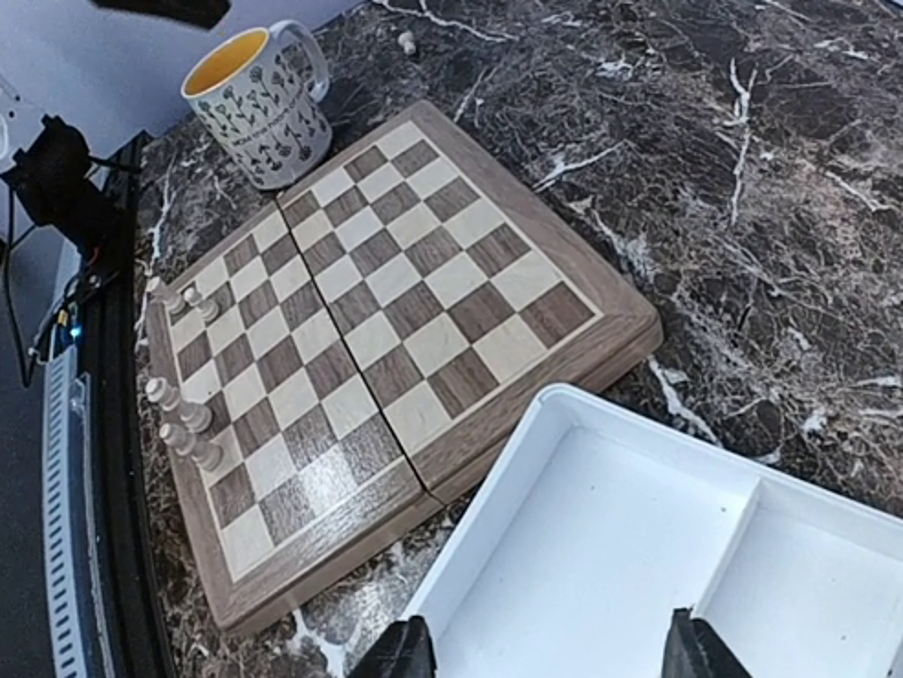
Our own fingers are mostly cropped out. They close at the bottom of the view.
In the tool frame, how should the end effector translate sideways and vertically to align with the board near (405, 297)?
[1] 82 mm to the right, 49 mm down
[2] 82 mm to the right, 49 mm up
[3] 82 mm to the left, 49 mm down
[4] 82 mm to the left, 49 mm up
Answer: 3
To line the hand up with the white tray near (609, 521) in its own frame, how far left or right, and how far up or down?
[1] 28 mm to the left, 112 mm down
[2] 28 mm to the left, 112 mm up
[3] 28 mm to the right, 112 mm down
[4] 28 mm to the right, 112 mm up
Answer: 3
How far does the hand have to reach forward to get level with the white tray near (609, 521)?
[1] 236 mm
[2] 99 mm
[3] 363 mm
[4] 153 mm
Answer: 4
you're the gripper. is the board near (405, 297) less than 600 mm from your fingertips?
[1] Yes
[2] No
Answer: 1
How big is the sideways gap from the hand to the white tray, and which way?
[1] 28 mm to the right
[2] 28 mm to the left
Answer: 1
